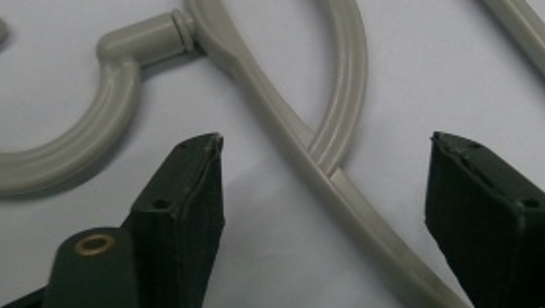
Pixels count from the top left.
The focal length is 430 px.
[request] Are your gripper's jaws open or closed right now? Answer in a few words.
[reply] Open, jaws apart
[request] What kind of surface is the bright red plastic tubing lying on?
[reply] The plastic tubing is greyish-beige, not bright red, and it lies on a plain pale surface.
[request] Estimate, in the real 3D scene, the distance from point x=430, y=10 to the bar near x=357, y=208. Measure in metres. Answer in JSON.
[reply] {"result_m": 0.080}
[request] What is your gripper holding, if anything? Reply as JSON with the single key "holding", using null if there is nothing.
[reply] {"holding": null}
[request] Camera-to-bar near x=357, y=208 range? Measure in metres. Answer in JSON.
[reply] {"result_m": 0.117}
